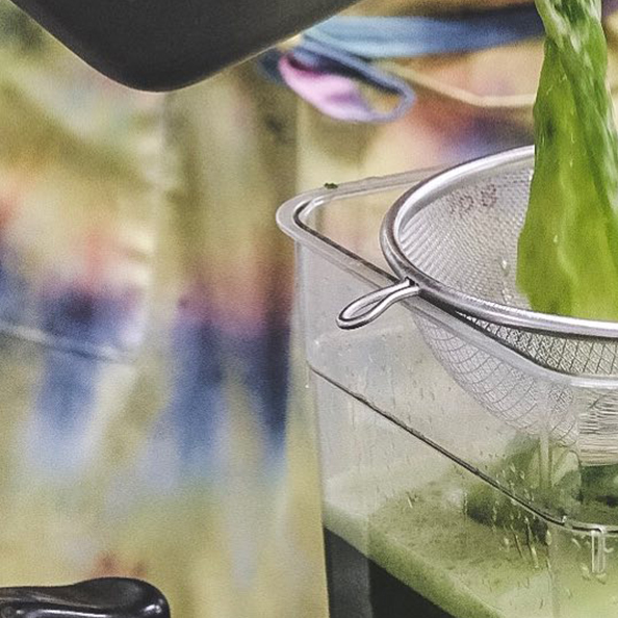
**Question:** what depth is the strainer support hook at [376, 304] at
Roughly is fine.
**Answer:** 94 centimeters

